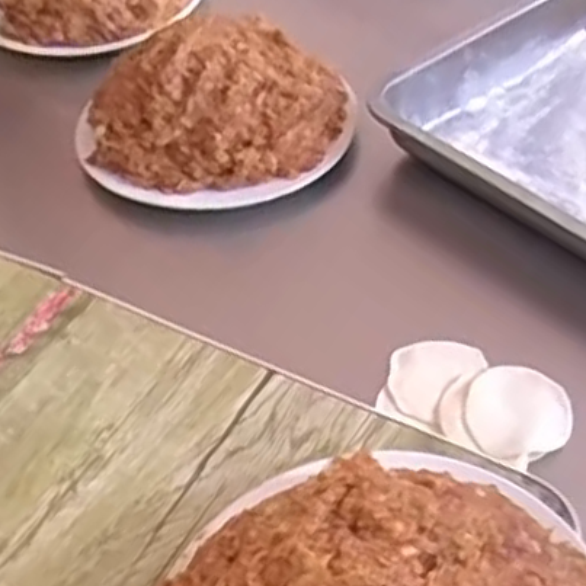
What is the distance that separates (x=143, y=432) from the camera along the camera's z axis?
530 mm

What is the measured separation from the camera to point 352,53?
1050 mm

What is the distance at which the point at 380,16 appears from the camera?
1.024 meters

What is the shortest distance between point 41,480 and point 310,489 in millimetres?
173

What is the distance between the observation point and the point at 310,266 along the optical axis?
0.712m

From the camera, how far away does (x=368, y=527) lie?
1.248 feet

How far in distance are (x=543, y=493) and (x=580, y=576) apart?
6.4cm

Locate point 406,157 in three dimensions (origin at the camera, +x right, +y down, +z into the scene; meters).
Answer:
(0.093, -0.107, 0.743)

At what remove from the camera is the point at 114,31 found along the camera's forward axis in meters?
0.887

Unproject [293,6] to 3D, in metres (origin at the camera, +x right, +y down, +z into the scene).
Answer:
(0.004, -0.301, 1.016)

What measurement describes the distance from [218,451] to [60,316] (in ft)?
0.523

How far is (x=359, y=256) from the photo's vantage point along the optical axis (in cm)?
71.6

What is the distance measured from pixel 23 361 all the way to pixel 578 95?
1.678 ft

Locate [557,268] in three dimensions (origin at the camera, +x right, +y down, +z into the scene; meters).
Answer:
(0.193, -0.018, 0.652)

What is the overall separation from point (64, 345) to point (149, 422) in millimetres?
89

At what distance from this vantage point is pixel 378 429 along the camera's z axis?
0.515m

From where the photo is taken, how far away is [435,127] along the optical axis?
78.6 cm
